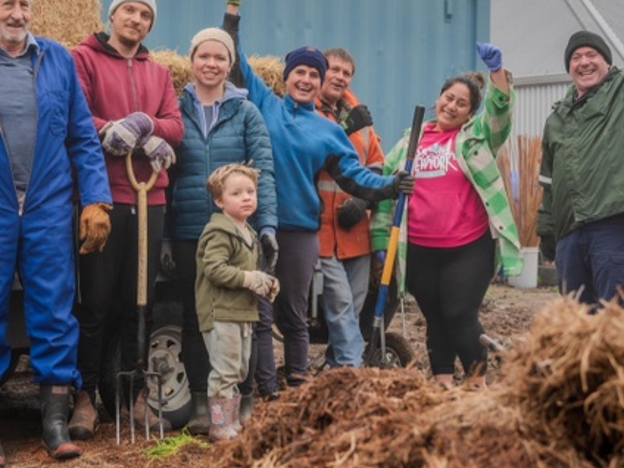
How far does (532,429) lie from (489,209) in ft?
7.56

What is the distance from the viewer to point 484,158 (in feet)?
18.8

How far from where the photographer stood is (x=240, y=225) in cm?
516

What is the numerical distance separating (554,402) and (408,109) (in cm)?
627

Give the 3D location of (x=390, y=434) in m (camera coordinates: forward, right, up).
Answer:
(3.77, 0.24, -0.61)

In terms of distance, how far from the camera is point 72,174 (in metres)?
5.06

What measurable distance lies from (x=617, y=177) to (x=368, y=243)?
4.37ft

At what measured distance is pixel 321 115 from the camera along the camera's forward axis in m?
5.87

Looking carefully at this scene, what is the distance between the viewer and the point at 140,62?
5312 mm

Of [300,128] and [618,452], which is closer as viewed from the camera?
[618,452]

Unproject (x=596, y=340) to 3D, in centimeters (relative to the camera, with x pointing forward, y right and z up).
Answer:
(333, 77, -29)

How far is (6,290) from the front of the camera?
4.85 m

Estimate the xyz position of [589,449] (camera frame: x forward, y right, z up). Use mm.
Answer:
(3477, 777, -604)

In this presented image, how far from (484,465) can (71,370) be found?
84.7 inches

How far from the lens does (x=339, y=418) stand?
403 centimetres

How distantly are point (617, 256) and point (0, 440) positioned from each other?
2.80 meters

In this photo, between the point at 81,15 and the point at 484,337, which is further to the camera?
the point at 81,15

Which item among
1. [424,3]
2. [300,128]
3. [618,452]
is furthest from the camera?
[424,3]

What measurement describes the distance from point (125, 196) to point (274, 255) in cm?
70

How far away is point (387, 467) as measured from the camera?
361 cm

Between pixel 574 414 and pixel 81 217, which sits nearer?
pixel 574 414

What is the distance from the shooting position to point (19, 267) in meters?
4.93

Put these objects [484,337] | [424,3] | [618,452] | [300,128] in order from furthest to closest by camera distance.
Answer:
[424,3]
[300,128]
[484,337]
[618,452]
